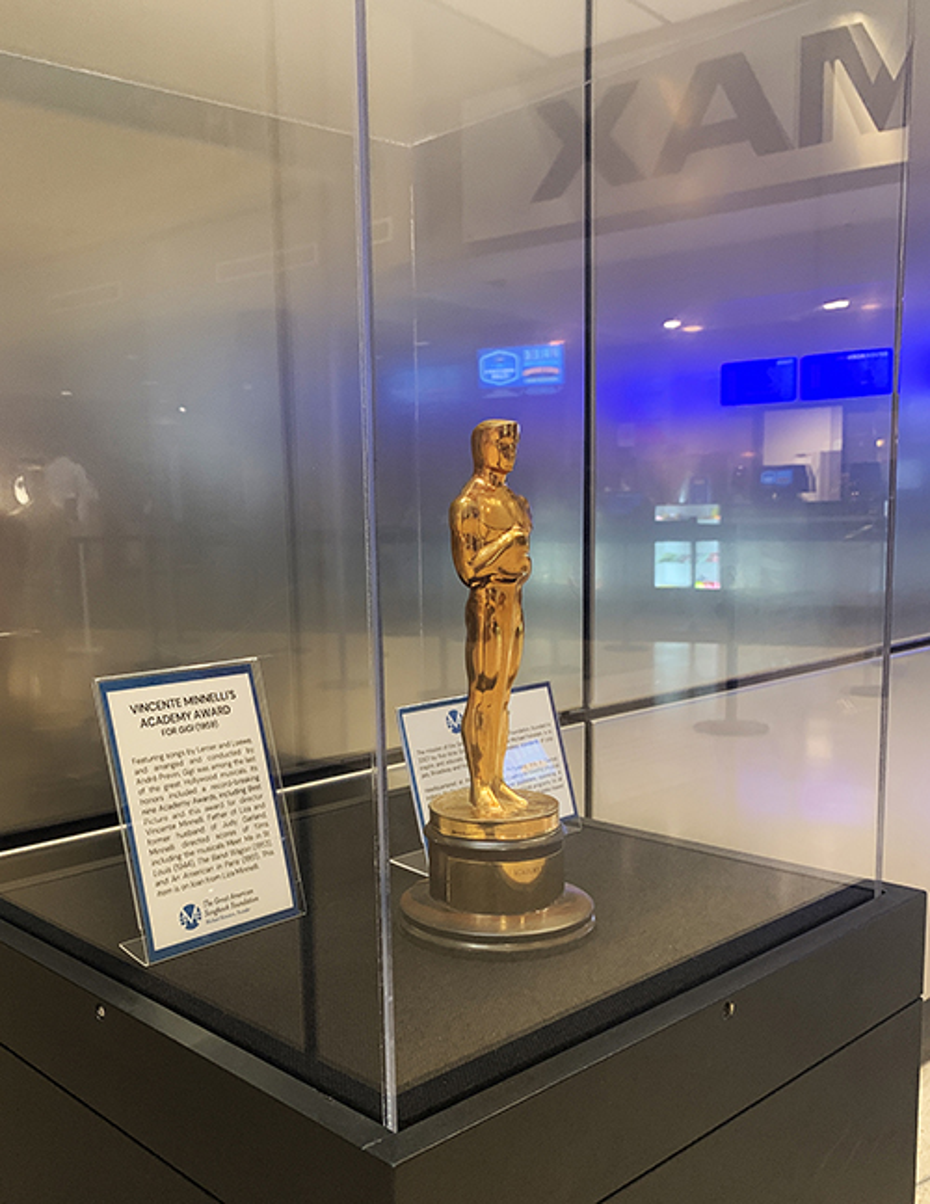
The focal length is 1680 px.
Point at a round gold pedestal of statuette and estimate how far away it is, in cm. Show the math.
Location: (495, 881)
Endpoints: (430, 868), (590, 899)
Size in the image = sqrt((590 - 430)^2 + (899 - 868)^2) = 163 px
Physical size ≈ 10.5 cm
Depth = focal length * physical size / size in the image = 1680 * 10.5 / 163 = 108.2 cm
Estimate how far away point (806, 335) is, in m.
1.363
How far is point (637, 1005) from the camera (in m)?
1.014
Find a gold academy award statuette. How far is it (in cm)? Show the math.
Location: (493, 816)
Endpoints: (490, 421), (497, 949)
Size in the image = sqrt((497 - 490)^2 + (949 - 421)^2) = 528 px
Physical size ≈ 34.5 cm
Depth = focal length * physical size / size in the image = 1680 * 34.5 / 528 = 109.8 cm
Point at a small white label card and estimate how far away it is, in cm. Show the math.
Location: (198, 806)
Endpoints: (179, 668), (216, 940)
Size in the image = sqrt((216 - 179)^2 + (940 - 668)^2) = 275 px
Physical size ≈ 17.6 cm
Depth = focal length * physical size / size in the image = 1680 * 17.6 / 275 = 107.5 cm
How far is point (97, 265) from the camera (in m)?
1.211
